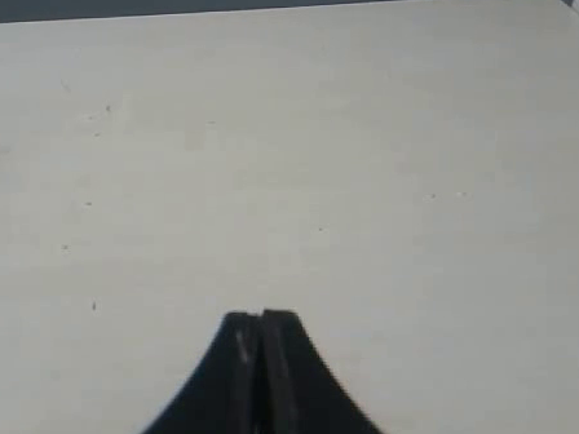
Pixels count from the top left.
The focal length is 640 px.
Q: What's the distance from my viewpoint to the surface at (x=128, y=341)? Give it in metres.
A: 0.320 metres
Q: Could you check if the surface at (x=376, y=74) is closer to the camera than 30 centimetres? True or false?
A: false
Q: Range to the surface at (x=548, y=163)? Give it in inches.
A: 17.2 inches
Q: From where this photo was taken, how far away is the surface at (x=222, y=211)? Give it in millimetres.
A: 396 millimetres
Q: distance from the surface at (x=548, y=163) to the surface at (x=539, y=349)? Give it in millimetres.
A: 162 millimetres
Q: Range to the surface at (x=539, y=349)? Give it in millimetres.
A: 321 millimetres
